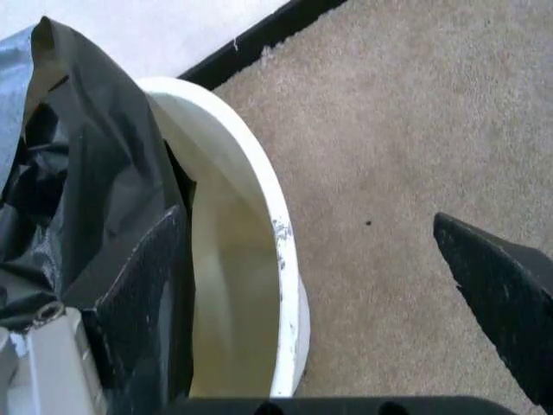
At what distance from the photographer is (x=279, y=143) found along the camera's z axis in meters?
0.481

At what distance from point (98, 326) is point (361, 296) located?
0.368 meters

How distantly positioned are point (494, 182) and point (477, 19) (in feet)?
0.692

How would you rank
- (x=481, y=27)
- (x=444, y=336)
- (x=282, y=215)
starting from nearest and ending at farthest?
(x=282, y=215) < (x=444, y=336) < (x=481, y=27)

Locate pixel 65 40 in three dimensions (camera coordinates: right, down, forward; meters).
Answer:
(-0.127, -0.077, 0.168)

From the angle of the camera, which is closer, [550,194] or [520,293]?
[520,293]

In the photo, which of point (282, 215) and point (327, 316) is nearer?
point (282, 215)

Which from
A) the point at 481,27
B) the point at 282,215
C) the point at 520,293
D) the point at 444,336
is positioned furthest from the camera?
the point at 481,27

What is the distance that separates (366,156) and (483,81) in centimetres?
19.0

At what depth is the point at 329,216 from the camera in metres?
0.428

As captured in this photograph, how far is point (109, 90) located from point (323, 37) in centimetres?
42.2

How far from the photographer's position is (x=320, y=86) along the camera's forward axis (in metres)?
0.486

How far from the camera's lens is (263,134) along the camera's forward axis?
0.493 meters

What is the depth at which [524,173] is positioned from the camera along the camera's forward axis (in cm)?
37.1

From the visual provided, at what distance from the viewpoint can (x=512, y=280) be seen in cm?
7.7

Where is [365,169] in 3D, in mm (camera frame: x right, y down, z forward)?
(141, -46, 431)

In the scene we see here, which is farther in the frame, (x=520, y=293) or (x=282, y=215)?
(x=282, y=215)

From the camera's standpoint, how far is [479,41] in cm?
43.2

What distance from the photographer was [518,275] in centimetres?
7.5

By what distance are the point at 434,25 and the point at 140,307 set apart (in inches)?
21.32

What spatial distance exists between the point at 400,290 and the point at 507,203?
165 millimetres

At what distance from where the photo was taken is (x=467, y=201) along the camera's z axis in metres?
0.381

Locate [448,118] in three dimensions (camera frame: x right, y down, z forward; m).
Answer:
(0.261, -0.102, 0.416)
